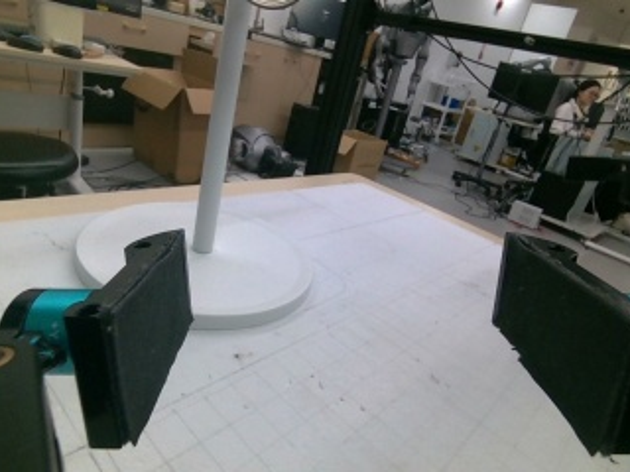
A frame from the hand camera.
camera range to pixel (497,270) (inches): 21.7
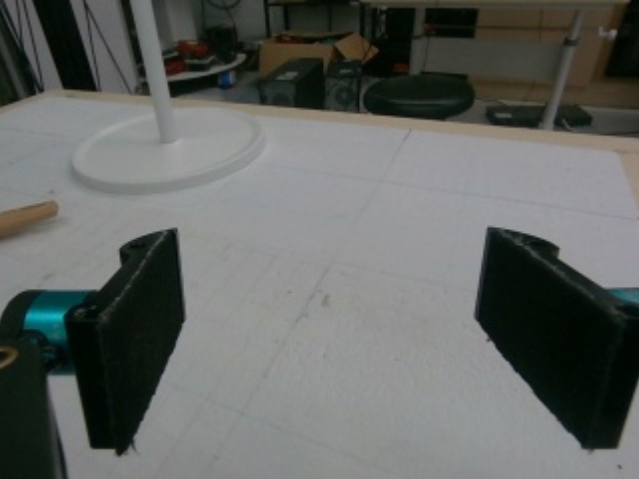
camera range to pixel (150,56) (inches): 16.5
